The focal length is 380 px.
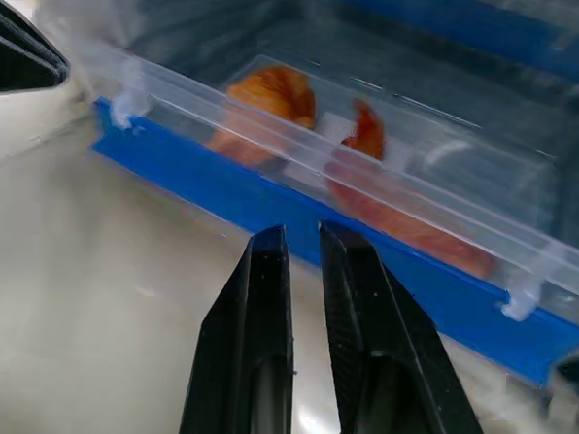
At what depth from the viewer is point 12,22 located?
0.110 m

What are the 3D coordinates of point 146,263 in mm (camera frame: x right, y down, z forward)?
(-71, 23, 189)

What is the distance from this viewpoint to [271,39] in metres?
0.275

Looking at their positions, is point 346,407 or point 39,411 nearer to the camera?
point 346,407

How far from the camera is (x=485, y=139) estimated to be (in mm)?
239

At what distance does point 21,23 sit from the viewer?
11.2 centimetres

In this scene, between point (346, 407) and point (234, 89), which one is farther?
point (234, 89)

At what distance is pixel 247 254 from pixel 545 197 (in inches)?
7.93

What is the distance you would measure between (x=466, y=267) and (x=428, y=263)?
0.41 inches

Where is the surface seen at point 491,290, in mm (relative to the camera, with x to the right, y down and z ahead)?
(60, 22, 115)

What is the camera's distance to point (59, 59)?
120 mm

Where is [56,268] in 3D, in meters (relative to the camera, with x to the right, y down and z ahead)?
(-0.111, 0.025, 0.181)

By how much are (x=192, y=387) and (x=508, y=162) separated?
0.761 feet

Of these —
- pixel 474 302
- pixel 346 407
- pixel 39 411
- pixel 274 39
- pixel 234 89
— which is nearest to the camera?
pixel 346 407

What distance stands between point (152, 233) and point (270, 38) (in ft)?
0.544

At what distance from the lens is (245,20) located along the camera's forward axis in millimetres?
247

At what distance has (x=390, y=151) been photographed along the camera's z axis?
21.9cm

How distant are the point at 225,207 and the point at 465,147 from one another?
0.158m

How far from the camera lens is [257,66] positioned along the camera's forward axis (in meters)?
0.263

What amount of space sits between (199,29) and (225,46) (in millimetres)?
27

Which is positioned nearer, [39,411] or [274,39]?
[39,411]

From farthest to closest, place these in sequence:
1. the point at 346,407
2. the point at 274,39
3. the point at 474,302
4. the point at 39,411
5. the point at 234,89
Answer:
the point at 274,39
the point at 234,89
the point at 39,411
the point at 474,302
the point at 346,407

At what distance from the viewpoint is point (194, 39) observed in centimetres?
21.4
